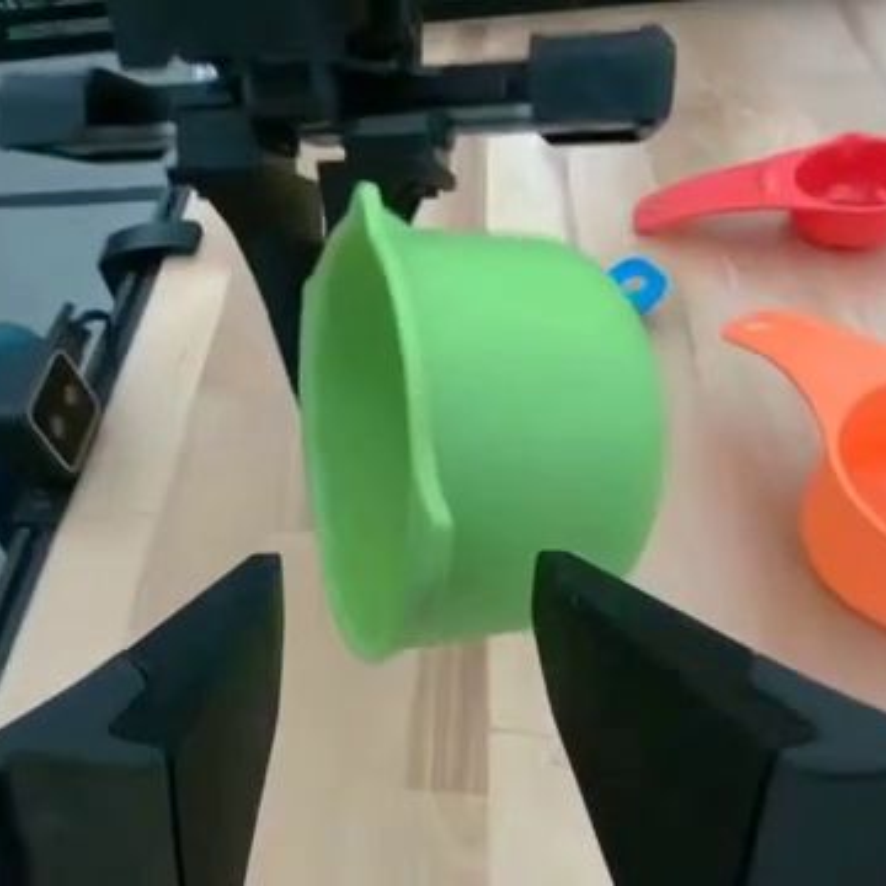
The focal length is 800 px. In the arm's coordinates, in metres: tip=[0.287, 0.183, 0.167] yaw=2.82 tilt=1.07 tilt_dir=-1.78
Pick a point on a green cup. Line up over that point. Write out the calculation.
Green cup: pixel (486, 422)
Spot straight below the gripper: (475, 873)
Error right in the image: about 0.014 m
Error up in the image: about 0.028 m
Image right, in the arm's axes = (cos(yaw), sin(yaw)) = (cos(2.82), sin(2.82)) = (-0.949, 0.316)
Image up, in the arm's axes = (-sin(yaw), cos(yaw)) = (-0.316, -0.949)
Move = error right * image right + error up * image up = 0.014 * (-0.949, 0.316) + 0.028 * (-0.316, -0.949) = (-0.022, -0.022) m
New position = tip + move = (0.287, 0.183) + (-0.022, -0.022) = (0.265, 0.161) m
Length of the move = sqrt((-0.022)^2 + (-0.022)^2) = 0.031 m
Lined up before the move (within 0.02 m)? 0.031 >= 0.02, so no
